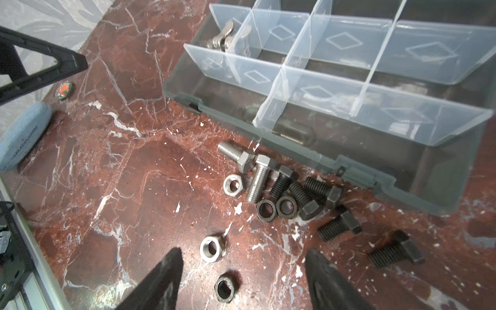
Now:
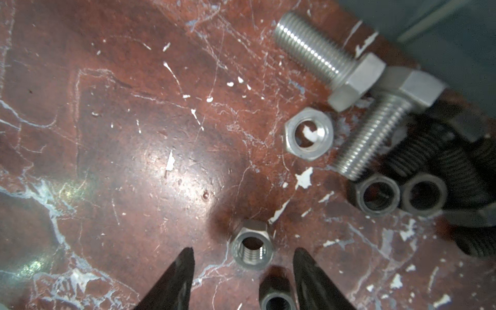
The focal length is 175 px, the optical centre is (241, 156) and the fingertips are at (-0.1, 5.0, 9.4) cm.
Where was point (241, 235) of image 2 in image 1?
[204, 239]
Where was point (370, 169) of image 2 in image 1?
[260, 197]
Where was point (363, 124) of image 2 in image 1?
[254, 177]
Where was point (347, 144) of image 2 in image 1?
[249, 187]
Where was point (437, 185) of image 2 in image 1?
[290, 200]
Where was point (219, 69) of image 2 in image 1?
[201, 164]
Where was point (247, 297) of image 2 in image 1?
[212, 293]
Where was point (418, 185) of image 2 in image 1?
[282, 202]
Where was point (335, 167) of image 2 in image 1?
[246, 199]
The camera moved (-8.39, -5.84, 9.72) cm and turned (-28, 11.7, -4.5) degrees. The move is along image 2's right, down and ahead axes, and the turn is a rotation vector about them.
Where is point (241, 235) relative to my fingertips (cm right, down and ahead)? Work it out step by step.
Same point in image 1: (204, 239)
Lens distortion: small
Without the rotation = (204, 239) rotated by (28, -11.7, 4.5) degrees = (166, 146)
Shift in y = 146 - 235 = -89 px
Pixels from centre = 146 - 156 = -10 px
Depth = (focal length * move down - pixels from centre * move ahead) / shift = (175 * (-5.84) - (-10) * 9.72) / (-89) = (-1022 - (-97.2)) / (-89) = -924.8 / (-89) = 10.4 cm
Right of the camera ≈ 0.0 cm
Down from the camera ≈ 4.4 cm
From the fingertips = (right, down, depth) - fingertips = (0.0, 4.4, 10.4) - (-0.1, 5.0, 9.4) = (0.1, -0.6, 1.0) cm
Between the fingers? maybe
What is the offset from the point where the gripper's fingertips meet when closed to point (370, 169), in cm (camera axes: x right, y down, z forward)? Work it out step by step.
Same point in image 1: (260, 197)
Lens distortion: small
Without the rotation = (260, 197) rotated by (28, -11.7, 4.5) degrees = (224, 109)
Shift in x = 224 - 370 = -146 px
Pixels from centre = 224 - 241 = -17 px
Depth = (focal length * move right - pixels from centre * move ahead) / shift = (175 * (-8.39) - (-17) * 9.72) / (-146) = (-1468.25 - (-165.24)) / (-146) = -1303.01 / (-146) = 8.9 cm
Right of the camera = (x - centre x) * depth / focal length = (370 - 241) * 8.9 / 175 = 6.6 cm
Down from the camera = (y - centre y) * depth / focal length = (169 - 156) * 8.9 / 175 = 0.7 cm
From the fingertips = (right, down, depth) - fingertips = (6.6, 0.7, 8.9) - (-0.1, 5.0, 9.4) = (6.7, -4.3, -0.5) cm
Between the fingers? no
